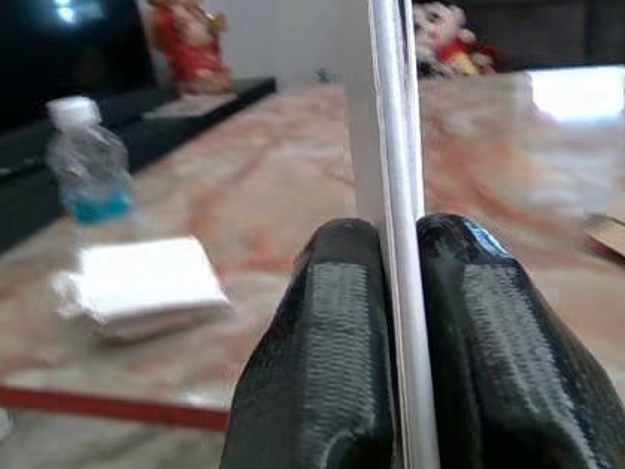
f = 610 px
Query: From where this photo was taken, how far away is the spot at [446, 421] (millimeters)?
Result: The depth is 64 millimeters.
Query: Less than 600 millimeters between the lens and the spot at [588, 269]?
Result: Yes
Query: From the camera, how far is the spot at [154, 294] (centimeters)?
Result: The camera is 39.4 centimeters from the spot at [154, 294].
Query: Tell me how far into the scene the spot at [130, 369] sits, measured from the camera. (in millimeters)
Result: Maybe 361 millimeters.
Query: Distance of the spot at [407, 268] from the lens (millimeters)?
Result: Roughly 74 millimeters from the viewpoint.
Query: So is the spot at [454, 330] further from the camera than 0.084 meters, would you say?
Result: No
